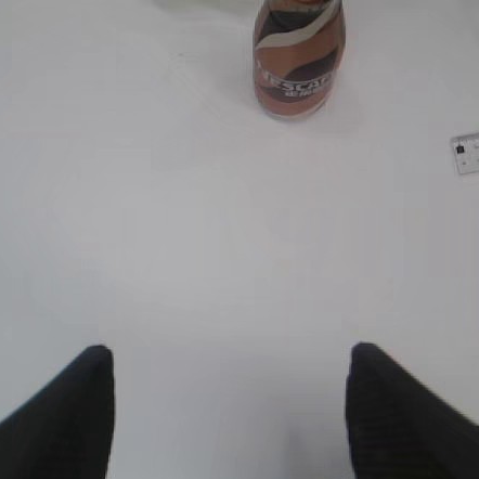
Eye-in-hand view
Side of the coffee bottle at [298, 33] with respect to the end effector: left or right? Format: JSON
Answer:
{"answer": "right"}
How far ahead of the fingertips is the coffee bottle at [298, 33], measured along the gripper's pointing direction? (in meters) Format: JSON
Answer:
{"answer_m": 0.215}
